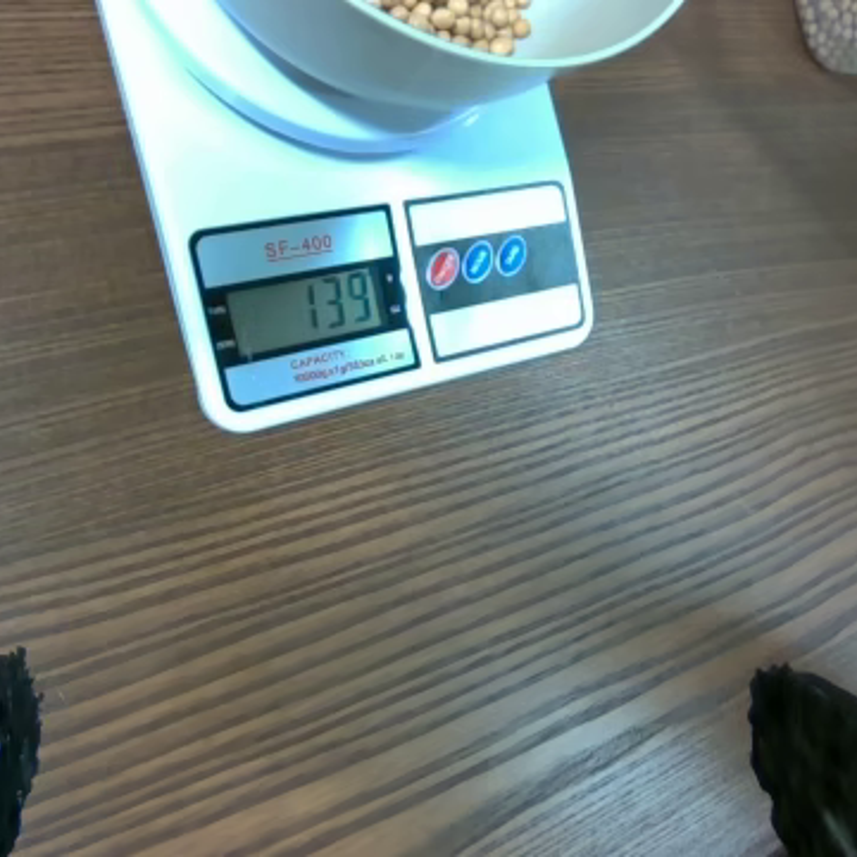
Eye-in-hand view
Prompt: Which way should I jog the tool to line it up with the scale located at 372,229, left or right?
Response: left

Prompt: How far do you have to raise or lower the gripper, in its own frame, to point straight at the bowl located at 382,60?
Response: up by 7.1 centimetres

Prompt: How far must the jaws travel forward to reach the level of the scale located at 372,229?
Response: 18.5 centimetres

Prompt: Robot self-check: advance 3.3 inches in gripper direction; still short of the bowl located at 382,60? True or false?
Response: true

